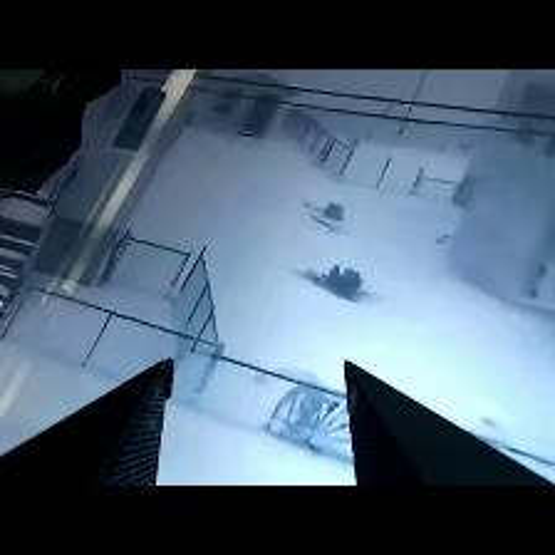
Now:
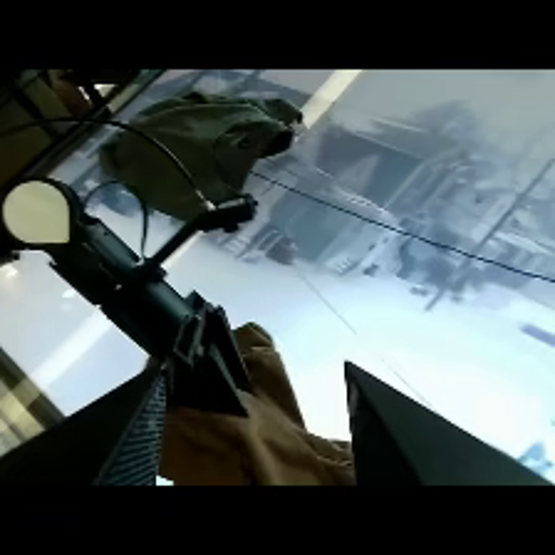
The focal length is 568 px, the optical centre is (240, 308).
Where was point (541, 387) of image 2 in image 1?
[432, 281]
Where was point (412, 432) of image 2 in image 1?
on the gripper
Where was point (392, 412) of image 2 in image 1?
on the gripper
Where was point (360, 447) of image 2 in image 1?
on the gripper
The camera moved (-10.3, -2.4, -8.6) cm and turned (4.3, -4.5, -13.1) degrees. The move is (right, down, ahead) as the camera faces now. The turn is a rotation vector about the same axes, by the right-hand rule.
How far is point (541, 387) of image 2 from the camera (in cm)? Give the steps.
In image 1: (432, 281)
Lens distortion: small
With the camera's turn undone = (432, 281) rotated by (-4.3, 4.5, 13.1) degrees = (480, 374)
Shift in x = 480 - 541 = -61 px
Pixels from centre = 480 - 240 = 240 px
Depth = (focal length * move right - pixels from centre * move ahead) / shift = (568 * (-10.3) - 240 * (-8.6)) / (-61) = (-5850.4 - (-2064)) / (-61) = -3786.4 / (-61) = 62.1 cm
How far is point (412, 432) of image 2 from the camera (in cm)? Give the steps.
In image 1: it moves with the camera, so can't triangulate
Depth by eye ≈ 11.9 cm
